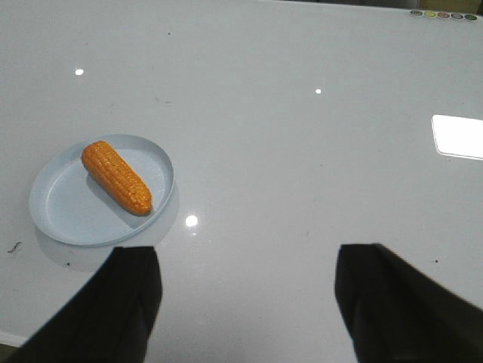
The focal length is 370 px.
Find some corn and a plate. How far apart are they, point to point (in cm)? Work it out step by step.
Corn: pixel (108, 168), depth ≈ 48.1 cm
Plate: pixel (72, 209), depth ≈ 48.9 cm
Difference in the image plane ≈ 7.3 cm
Depth difference = 48.9 − 48.1 = 0.8 cm
Straight-line distance = √(difference in the image plane² + depth difference²) = √(7.3² + 0.8²) = 7.3 cm
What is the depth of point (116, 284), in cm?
9.2
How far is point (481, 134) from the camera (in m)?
0.57
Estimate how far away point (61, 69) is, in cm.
69.1
